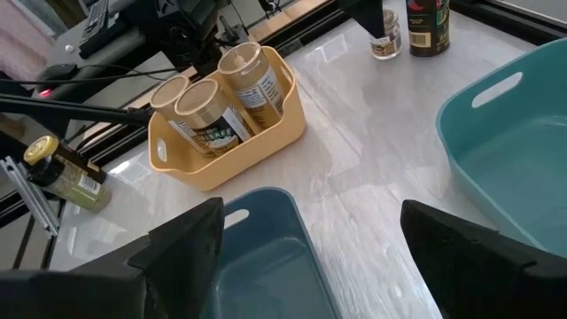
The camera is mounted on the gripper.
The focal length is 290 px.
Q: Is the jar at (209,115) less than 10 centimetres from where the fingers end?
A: nope
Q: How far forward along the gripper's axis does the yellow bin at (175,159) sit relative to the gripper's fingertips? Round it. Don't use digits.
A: twenty-eight centimetres
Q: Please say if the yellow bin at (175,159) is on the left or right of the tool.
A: left
